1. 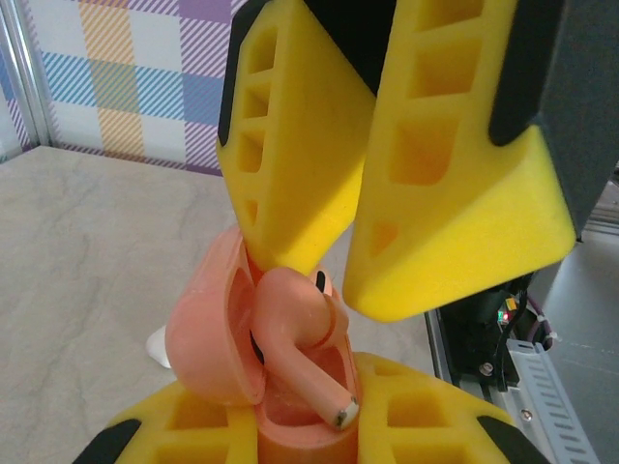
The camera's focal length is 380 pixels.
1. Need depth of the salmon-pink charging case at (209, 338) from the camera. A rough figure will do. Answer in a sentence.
The salmon-pink charging case at (209, 338) is at a depth of 62 millimeters.
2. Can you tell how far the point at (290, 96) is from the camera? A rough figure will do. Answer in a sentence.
The point at (290, 96) has a depth from the camera of 83 millimeters.
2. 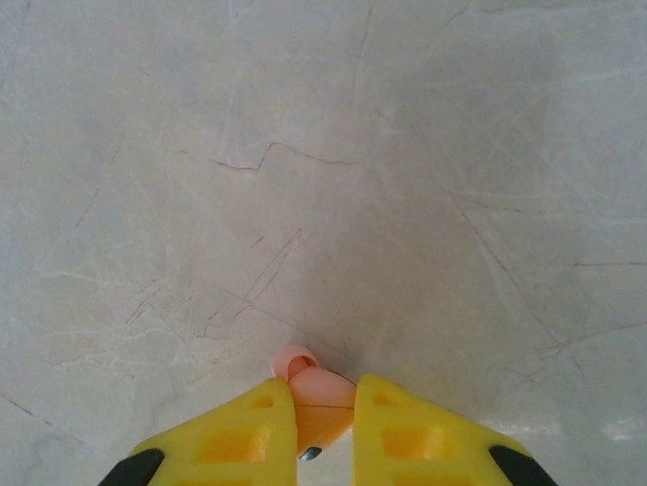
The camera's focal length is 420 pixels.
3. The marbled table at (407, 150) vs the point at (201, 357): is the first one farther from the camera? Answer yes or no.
no
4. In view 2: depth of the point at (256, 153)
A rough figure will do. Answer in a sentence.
From the lens, the point at (256, 153) is about 88 millimeters away.
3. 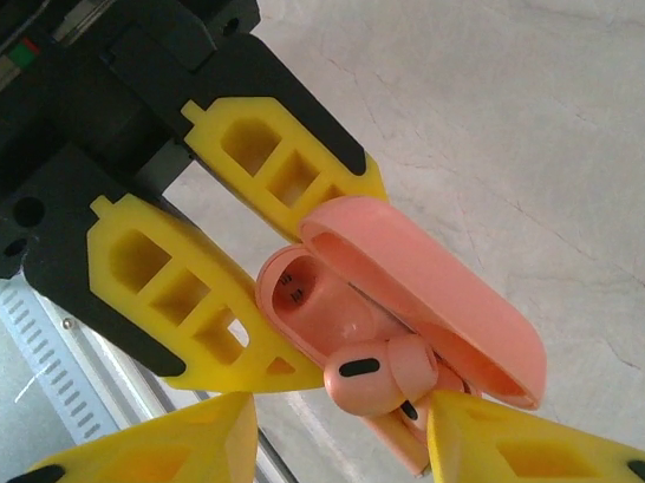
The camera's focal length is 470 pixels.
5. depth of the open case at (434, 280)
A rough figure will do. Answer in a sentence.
From the viewpoint of this photo, the open case at (434, 280) is 84 millimeters away.
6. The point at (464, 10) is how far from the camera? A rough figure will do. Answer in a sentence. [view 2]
The point at (464, 10) appears at a camera distance of 70 millimeters.
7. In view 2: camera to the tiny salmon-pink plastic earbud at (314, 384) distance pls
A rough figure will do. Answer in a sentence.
The camera sees the tiny salmon-pink plastic earbud at (314, 384) at a depth of 87 millimeters.
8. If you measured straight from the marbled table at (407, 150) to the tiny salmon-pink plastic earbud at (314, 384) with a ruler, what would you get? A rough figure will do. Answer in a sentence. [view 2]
Measured in 3D, the distance from the marbled table at (407, 150) to the tiny salmon-pink plastic earbud at (314, 384) is 51 millimeters.
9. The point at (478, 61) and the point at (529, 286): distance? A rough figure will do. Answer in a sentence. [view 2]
The point at (478, 61) and the point at (529, 286) sit about 42 millimeters from each other.
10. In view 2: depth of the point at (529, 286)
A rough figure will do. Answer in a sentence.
The camera is separated from the point at (529, 286) by 79 millimeters.
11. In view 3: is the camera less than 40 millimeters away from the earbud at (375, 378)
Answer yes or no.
no
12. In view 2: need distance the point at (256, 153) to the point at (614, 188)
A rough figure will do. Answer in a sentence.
The straight-line distance between the point at (256, 153) and the point at (614, 188) is 66 millimeters.
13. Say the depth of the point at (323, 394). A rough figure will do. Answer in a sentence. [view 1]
From where the picture was taken, the point at (323, 394) is about 65 millimeters away.
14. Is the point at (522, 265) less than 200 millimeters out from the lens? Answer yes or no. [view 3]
no
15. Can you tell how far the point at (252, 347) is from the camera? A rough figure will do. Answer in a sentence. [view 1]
The distance between the lens and the point at (252, 347) is 70 millimeters.
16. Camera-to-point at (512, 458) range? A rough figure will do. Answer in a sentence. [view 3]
The point at (512, 458) sits 70 millimeters from the camera.
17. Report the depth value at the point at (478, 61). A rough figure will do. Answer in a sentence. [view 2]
The point at (478, 61) appears at a camera distance of 71 millimeters.
